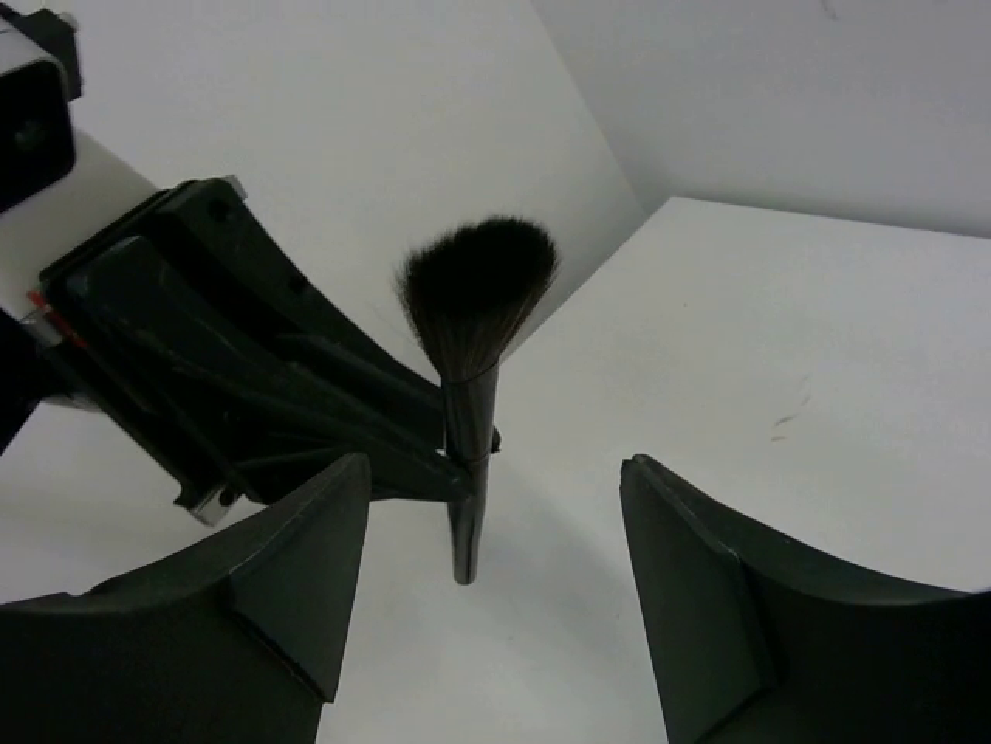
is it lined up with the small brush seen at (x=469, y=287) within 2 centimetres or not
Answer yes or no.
No
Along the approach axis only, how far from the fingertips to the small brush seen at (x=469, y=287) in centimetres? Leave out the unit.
1.4
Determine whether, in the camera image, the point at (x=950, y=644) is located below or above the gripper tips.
Below
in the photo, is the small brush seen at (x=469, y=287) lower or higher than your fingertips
Higher
